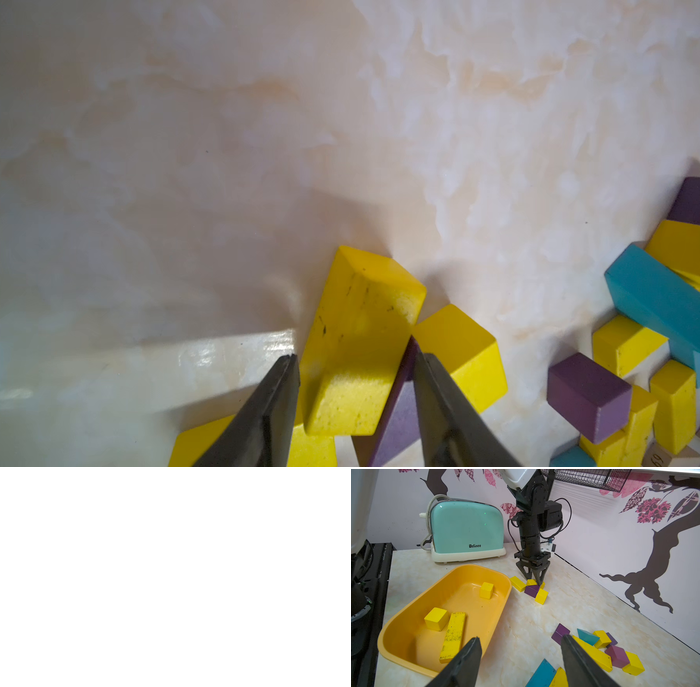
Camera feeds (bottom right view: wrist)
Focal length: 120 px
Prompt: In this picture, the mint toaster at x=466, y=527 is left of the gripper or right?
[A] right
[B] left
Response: B

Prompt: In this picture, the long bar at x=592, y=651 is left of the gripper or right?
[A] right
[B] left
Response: A

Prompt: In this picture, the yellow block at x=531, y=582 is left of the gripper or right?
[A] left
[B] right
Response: B

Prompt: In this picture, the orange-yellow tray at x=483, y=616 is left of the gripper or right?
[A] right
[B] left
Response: B

